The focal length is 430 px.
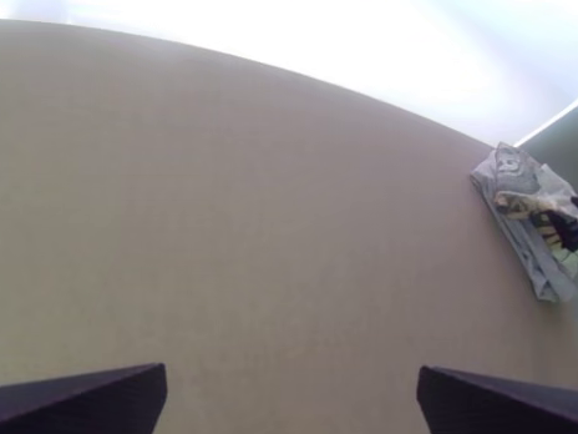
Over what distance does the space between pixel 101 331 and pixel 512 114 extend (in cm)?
117.4

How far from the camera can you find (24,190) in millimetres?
333

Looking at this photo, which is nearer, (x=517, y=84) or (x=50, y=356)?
(x=50, y=356)

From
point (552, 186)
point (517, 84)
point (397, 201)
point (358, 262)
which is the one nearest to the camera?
point (358, 262)

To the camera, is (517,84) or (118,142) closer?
(118,142)

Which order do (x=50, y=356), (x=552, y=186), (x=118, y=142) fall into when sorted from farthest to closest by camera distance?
(x=552, y=186) → (x=118, y=142) → (x=50, y=356)

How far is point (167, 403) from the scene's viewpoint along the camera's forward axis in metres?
0.312

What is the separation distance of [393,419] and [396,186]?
32.6 centimetres

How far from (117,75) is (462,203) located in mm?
559

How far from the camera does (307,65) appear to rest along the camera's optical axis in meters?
0.890

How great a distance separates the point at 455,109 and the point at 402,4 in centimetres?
38.8

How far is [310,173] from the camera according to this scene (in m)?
0.524

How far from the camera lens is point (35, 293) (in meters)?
0.300

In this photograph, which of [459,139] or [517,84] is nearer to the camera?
[459,139]

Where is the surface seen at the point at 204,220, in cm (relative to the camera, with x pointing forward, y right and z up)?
(41.6, -8.2, -0.2)

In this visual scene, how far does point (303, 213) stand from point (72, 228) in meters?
0.250

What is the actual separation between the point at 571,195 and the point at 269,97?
605 mm

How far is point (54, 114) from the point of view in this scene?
0.384 m

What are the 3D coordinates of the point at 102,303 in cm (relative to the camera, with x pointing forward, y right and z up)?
(32.6, -15.4, -6.8)

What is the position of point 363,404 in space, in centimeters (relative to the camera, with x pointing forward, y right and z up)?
(40.2, 7.6, -18.9)

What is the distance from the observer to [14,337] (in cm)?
27.4

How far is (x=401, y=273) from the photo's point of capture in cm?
52.3

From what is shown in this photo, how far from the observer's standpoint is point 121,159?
0.401m
